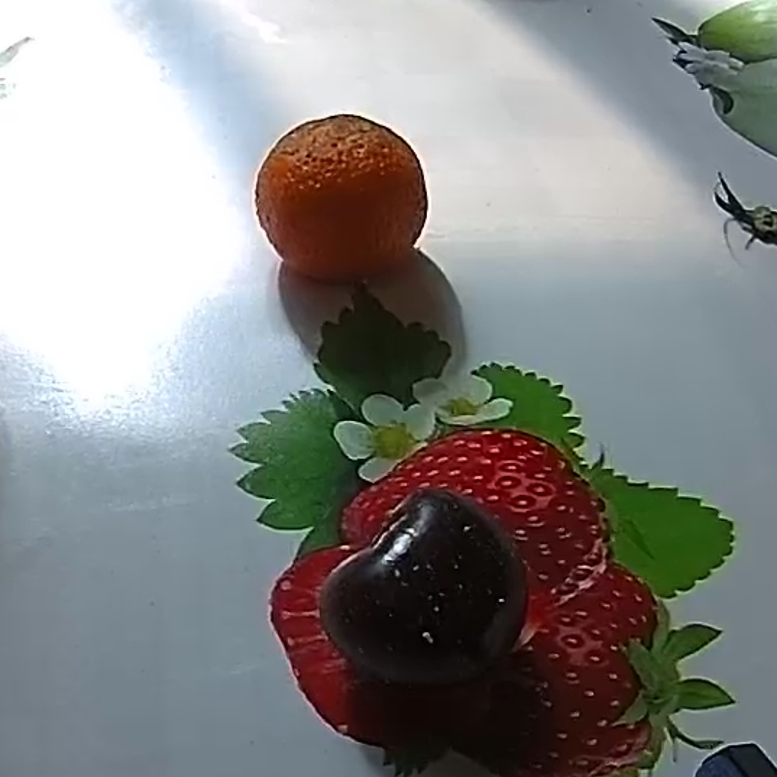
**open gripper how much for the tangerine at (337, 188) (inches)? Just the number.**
1.2

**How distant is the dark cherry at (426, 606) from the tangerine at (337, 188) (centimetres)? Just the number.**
7.8

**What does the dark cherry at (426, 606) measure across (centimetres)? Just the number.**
2.6

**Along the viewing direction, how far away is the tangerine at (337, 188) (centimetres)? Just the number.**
14.7

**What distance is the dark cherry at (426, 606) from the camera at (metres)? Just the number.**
0.108

